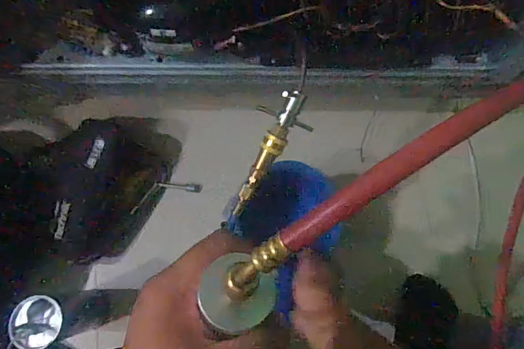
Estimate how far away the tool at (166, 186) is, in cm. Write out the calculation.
Edges: (130, 210), (202, 186)
Physical size across the line of sight ≈ 13.8 cm
Apparent size = √((202 − 130)² + (210 − 186)²) = 76 px
Focal length ≈ 390 px
Depth = focal length × physical size ÷ apparent size = 390 × 13.8 ÷ 76 = 70.8 cm
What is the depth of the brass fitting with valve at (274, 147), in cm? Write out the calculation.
Edges: (301, 90), (227, 219)
Physical size across the line of sight ≈ 16.4 cm
Apparent size = √((301 − 227)² + (219 − 90)²) = 149 px
Depth = focal length × physical size ÷ apparent size = 390 × 16.4 ÷ 149 = 42.9 cm
